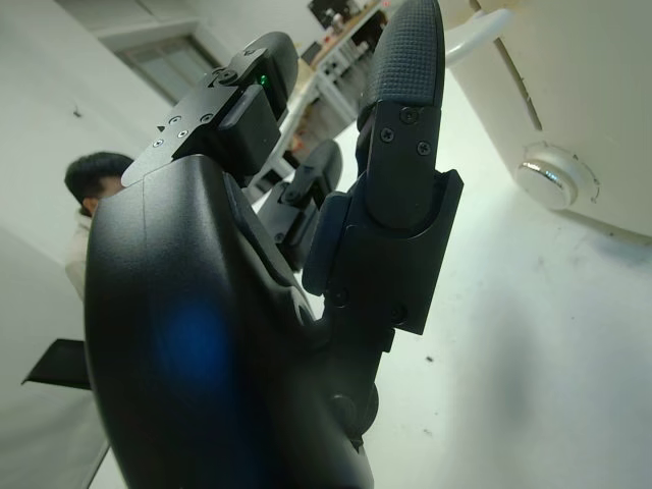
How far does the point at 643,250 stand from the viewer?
13.6cm

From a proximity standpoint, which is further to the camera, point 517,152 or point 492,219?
point 492,219

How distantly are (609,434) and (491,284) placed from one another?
0.277 feet

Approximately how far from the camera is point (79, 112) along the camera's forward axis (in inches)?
67.68

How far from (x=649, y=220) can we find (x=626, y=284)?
0.106 ft

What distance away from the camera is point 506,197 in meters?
0.212

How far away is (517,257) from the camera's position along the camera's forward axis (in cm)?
17.9

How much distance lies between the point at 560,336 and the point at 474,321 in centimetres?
4.1

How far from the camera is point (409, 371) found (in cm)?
18.4

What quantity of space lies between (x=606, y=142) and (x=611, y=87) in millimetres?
24

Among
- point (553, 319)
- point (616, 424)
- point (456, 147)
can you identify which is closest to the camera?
point (616, 424)

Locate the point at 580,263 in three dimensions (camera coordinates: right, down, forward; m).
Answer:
(0.133, 0.014, 0.153)

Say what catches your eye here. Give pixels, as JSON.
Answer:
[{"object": "person", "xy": [87, 199]}]

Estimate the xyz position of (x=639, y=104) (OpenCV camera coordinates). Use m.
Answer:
(0.097, -0.040, 0.088)

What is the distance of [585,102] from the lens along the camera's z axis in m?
0.103

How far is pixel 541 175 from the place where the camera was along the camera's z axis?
13.5 cm

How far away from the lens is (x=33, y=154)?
4.745 feet

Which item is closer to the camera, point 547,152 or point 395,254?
point 395,254
